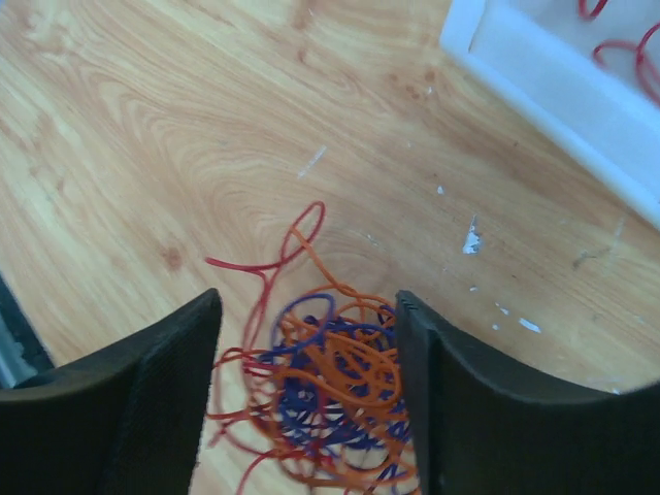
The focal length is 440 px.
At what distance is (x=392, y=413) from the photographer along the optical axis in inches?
7.34

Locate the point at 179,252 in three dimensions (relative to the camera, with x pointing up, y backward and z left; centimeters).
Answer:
(-0.3, -26.7, 9.1)

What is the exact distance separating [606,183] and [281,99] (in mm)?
171

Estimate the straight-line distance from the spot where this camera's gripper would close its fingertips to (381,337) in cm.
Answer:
6.3

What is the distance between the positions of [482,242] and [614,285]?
52mm

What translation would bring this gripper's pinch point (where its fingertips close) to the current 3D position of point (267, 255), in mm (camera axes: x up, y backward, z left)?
(15, -92, 27)

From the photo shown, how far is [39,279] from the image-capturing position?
31.9cm

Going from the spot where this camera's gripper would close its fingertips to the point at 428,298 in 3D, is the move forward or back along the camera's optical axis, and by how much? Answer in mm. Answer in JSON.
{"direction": "forward", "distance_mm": 52}

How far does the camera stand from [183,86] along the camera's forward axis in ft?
0.949

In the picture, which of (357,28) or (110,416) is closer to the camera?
(110,416)

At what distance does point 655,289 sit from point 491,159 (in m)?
0.082

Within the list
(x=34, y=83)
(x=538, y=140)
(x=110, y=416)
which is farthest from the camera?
(x=34, y=83)

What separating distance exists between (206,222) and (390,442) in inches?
6.18

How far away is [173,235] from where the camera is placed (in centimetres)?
27.1

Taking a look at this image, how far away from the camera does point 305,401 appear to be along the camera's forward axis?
195 mm

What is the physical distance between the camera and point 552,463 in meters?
0.054

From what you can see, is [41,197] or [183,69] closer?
[183,69]

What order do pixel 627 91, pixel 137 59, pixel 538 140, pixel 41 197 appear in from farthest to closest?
pixel 41 197, pixel 137 59, pixel 538 140, pixel 627 91

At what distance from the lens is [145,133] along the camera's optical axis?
297mm

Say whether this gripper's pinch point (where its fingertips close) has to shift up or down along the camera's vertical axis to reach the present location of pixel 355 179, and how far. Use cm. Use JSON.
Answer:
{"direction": "up", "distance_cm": 5.3}

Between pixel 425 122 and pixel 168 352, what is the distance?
0.166 m

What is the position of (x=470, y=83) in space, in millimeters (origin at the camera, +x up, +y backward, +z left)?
(78, -209, -67)

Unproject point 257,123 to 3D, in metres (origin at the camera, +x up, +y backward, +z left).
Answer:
(0.073, -0.258, 0.042)

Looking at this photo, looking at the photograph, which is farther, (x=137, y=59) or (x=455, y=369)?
(x=137, y=59)

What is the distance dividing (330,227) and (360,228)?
0.016m

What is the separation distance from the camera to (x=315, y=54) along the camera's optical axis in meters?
0.249

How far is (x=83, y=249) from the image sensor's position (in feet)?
0.999
